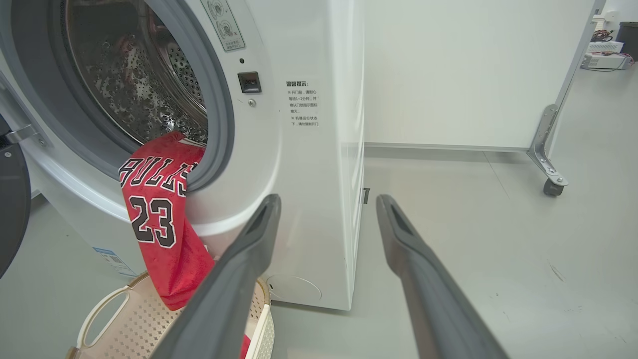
Should someone behind the camera, looking the same way, grab the wheel with their left or right hand to avoid reaching across their body?
(A) right
(B) left
(A) right
Moving the basket at (x=129, y=337) which way, left or right, would make it less off-centre in the picture?
(A) left
(B) right
(B) right
Splitting the photo down the middle, which half would be safe to throw away if the basket at (x=129, y=337) is needed, right or left?
(A) left
(B) right
(B) right
